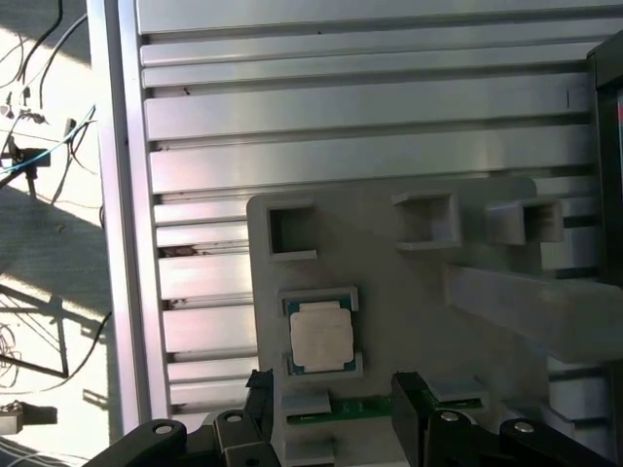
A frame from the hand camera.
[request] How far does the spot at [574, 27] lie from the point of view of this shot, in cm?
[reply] 29.2cm
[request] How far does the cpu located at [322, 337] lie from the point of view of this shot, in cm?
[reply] 27.0cm
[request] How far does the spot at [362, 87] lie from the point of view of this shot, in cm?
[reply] 28.9cm
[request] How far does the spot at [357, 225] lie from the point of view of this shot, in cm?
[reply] 28.4cm
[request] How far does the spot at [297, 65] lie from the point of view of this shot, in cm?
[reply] 28.7cm
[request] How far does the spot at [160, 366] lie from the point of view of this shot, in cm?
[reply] 28.8cm
